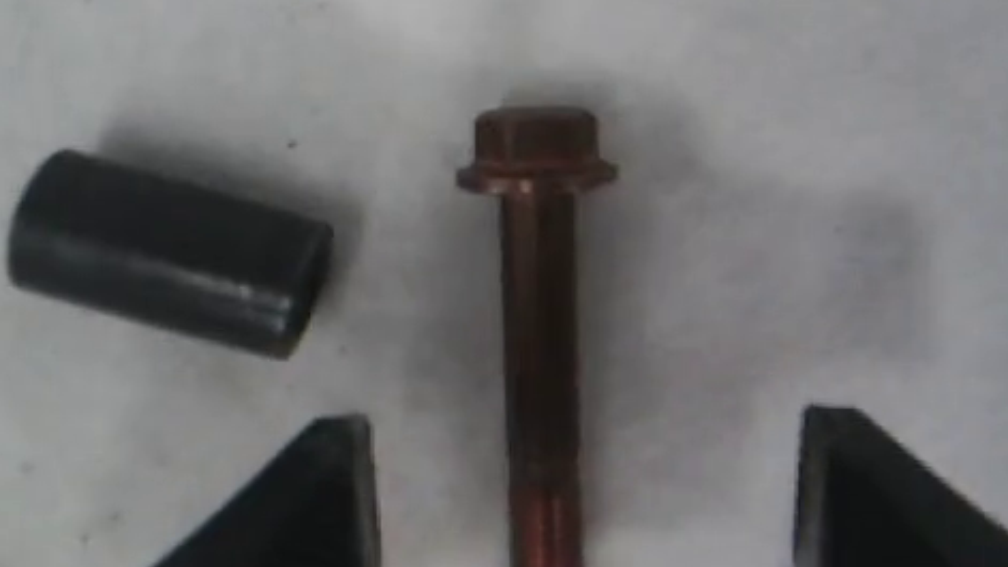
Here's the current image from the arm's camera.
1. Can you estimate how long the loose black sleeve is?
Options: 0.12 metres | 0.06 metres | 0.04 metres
0.04 metres
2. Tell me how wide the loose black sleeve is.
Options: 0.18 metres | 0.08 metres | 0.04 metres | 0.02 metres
0.02 metres
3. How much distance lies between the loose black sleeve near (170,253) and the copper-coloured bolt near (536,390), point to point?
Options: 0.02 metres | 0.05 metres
0.05 metres
